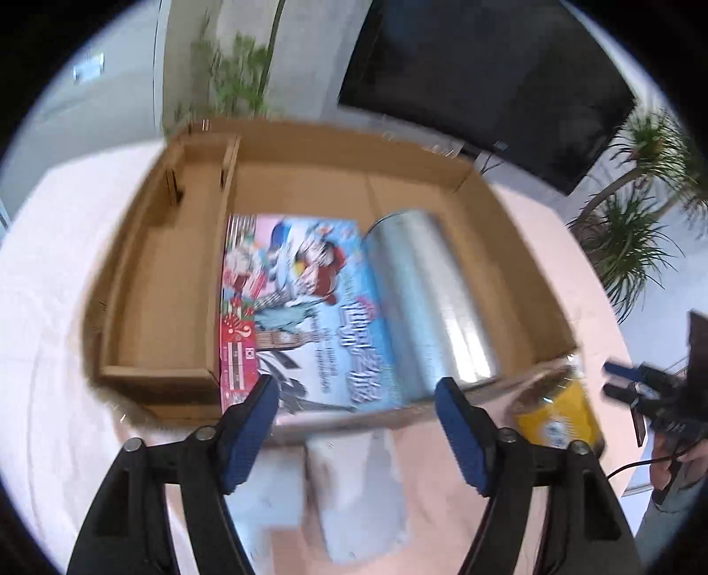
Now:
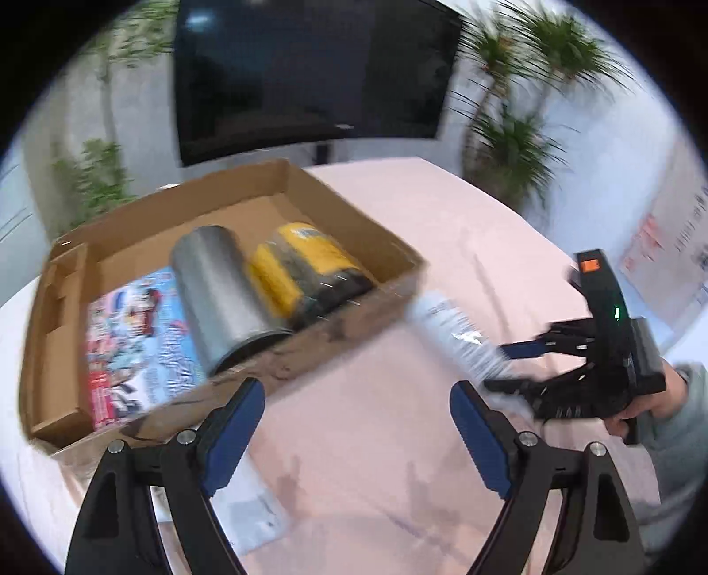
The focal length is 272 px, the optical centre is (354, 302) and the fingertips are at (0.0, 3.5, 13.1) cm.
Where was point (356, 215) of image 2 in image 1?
[533, 264]
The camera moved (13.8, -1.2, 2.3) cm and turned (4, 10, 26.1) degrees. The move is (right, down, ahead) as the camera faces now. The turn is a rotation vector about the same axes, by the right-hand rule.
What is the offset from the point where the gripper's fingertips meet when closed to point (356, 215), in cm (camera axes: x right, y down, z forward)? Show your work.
Same point in image 1: (533, 264)
Lens distortion: too large to triangulate
Estimated depth ≈ 32.9 cm
Right of the camera ≈ 0.2 cm
Down from the camera ≈ -10.9 cm
From the fingertips = (right, down, depth) − fingertips = (0.2, -10.9, 32.9) − (0.0, 3.5, 13.1) = (0.2, -14.4, 19.8) cm
Between the fingers? no
